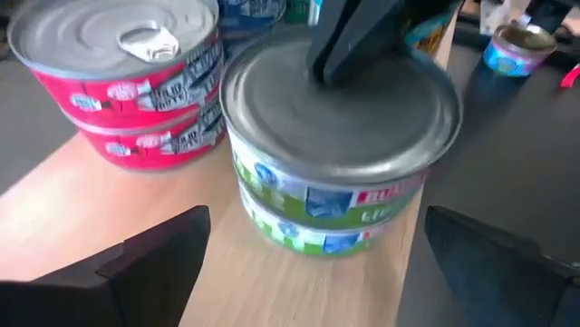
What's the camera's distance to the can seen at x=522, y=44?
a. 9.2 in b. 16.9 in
b
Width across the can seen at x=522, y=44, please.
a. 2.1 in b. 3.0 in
b
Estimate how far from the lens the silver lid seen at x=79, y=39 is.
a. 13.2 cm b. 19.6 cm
a
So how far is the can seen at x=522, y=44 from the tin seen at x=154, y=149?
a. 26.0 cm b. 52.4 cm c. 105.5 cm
b
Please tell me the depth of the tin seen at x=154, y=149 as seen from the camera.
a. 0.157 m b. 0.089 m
a
